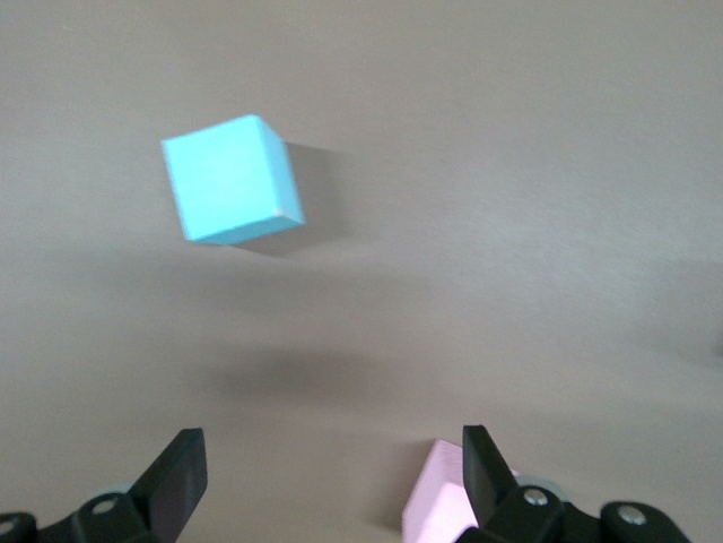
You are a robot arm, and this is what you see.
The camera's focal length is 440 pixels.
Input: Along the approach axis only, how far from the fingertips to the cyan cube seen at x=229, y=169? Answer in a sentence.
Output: Counting only the direction the gripper points, the cyan cube seen at x=229, y=169 is ahead of the jaw tips by 10.5 centimeters.
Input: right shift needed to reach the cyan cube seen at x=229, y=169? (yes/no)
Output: no
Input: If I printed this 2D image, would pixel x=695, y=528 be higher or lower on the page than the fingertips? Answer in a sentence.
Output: Pixel x=695, y=528 is lower in the 2D image.
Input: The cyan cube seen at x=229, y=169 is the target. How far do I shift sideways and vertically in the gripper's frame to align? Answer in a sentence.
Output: The alignment correction needed for the cyan cube seen at x=229, y=169 in the gripper frame is 6.6 centimeters to the left and 10.9 centimeters up.
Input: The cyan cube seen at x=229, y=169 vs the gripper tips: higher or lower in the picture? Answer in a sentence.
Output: In the picture, the cyan cube seen at x=229, y=169 appears higher than the gripper tips.
